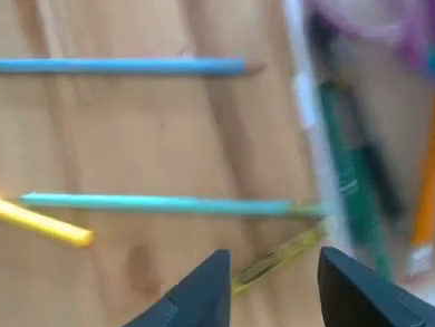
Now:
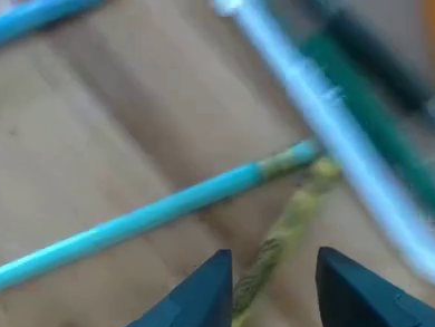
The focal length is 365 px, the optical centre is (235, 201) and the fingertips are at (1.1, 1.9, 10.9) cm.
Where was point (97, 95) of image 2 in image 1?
[217, 126]
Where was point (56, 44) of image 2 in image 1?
[207, 87]
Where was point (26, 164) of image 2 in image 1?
[161, 146]
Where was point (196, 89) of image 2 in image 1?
[274, 148]
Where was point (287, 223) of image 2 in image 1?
[291, 246]
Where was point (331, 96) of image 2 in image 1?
[349, 186]
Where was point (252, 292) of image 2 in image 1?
[255, 275]
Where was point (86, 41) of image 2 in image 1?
[224, 93]
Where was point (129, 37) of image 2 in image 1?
[249, 102]
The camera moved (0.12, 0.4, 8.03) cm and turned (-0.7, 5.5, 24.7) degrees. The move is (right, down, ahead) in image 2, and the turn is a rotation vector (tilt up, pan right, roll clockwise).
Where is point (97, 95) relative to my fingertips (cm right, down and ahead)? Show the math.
Match in image 1: (217, 126)
Lens distortion: small
Without the rotation = (217, 126) rotated by (0.7, -5.5, -24.7) degrees = (151, 143)
Disparity in x = 151 - 97 = 54 px
Pixels from centre = 151 - 235 = -84 px
Depth = (focal length * move right - pixels from centre * move ahead) / disparity = (365 * 0.12 - (-84) * 8.03) / 54 = (43.8 - (-674.52)) / 54 = 718.32 / 54 = 13.3 cm
Right of the camera = (x - centre x) * depth / focal length = (97 - 235) * 13.3 / 365 = -5.0 cm
Down from the camera = (y - centre y) * depth / focal length = (95 - 201) * 13.3 / 365 = -3.9 cm
From the fingertips = (right, down, depth) - fingertips = (-5.0, -3.9, 13.3) - (1.1, 1.9, 10.9) = (-6.1, -5.8, 2.4) cm
Between the fingers? no
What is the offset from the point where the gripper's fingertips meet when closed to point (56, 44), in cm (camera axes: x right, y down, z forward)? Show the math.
Match in image 1: (207, 87)
Lens distortion: small
Without the rotation = (207, 87) rotated by (0.7, -5.5, -24.7) degrees = (125, 110)
Disparity in x = 125 - 56 = 69 px
Pixels from centre = 125 - 235 = -110 px
Depth = (focal length * move right - pixels from centre * move ahead) / disparity = (365 * 0.12 - (-110) * 8.03) / 69 = (43.8 - (-883.3)) / 69 = 927.1 / 69 = 13.4 cm
Right of the camera ≈ -6.7 cm
Down from the camera ≈ -5.9 cm
From the fingertips = (right, down, depth) - fingertips = (-6.7, -5.9, 13.4) - (1.1, 1.9, 10.9) = (-7.8, -7.8, 2.5) cm
Between the fingers? no
